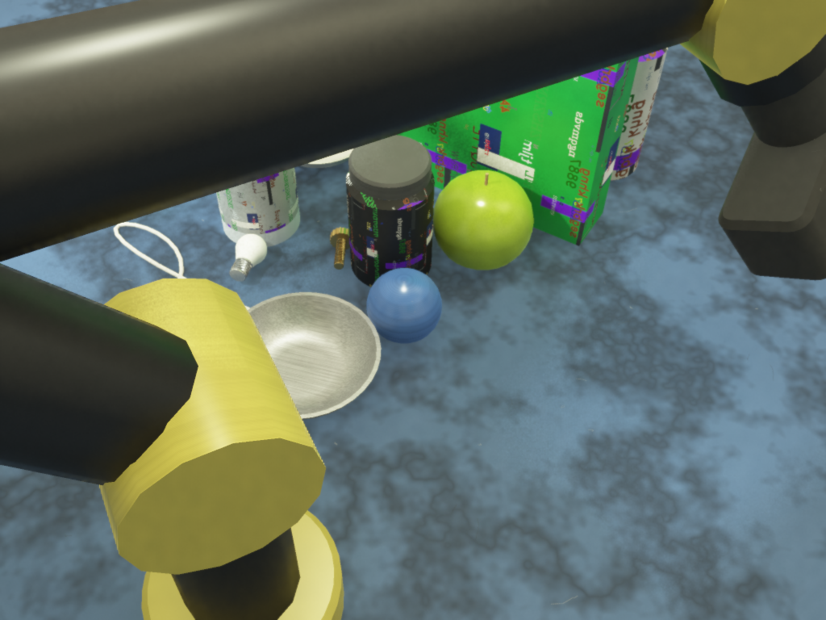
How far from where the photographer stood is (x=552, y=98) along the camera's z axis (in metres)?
0.627

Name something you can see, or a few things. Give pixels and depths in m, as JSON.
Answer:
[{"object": "ball", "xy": [404, 305], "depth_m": 0.597}, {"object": "jar", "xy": [390, 207], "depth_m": 0.602}]

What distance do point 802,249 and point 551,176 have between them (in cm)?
24.7

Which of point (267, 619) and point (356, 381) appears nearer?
point (267, 619)

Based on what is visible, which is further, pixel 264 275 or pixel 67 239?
pixel 264 275

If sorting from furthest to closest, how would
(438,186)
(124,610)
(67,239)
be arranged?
(438,186) > (124,610) > (67,239)

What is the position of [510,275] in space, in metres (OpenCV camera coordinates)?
(0.077, -0.027, 0.684)

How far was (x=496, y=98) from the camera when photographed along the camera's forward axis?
0.340 meters

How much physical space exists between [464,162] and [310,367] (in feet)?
0.735

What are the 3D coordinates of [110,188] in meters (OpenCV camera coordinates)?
(-0.088, -0.035, 0.251)

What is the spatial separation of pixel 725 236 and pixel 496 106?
0.225 metres

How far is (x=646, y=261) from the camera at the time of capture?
2.284 feet

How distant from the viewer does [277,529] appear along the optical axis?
36.6 cm

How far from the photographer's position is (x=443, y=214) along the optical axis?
2.134 ft

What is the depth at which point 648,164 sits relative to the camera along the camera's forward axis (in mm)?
779

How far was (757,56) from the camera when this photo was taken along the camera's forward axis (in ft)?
1.320

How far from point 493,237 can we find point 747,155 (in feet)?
0.654

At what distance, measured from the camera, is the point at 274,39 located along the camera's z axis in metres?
0.266
